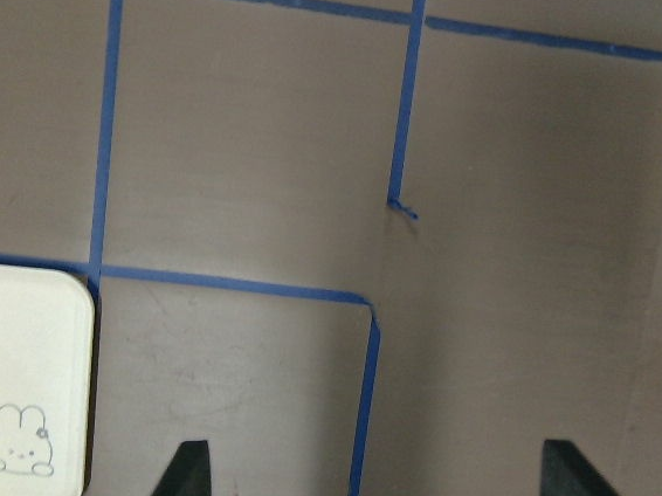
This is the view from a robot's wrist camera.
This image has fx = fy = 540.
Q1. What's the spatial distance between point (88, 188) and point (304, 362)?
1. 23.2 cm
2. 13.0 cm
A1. 1

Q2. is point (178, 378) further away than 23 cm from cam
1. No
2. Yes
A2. 2

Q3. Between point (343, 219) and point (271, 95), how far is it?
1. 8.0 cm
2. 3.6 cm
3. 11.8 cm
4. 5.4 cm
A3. 3

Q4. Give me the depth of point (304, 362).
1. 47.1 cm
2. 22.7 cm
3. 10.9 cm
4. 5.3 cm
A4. 1

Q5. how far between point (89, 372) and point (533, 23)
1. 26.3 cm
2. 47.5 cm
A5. 2

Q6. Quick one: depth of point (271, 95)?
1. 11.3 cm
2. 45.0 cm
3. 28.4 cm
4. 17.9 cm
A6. 2

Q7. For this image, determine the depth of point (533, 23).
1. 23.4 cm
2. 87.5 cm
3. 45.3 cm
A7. 3

